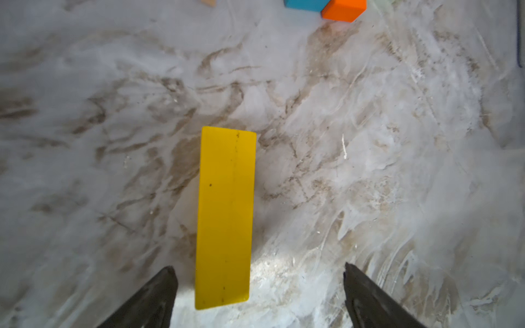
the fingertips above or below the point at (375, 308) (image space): Above.
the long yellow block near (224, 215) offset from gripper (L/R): 1.8 centimetres left.
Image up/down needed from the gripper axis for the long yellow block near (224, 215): Up.
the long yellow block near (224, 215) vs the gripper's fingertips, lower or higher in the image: Higher.
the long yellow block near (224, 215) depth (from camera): 9.7 centimetres.
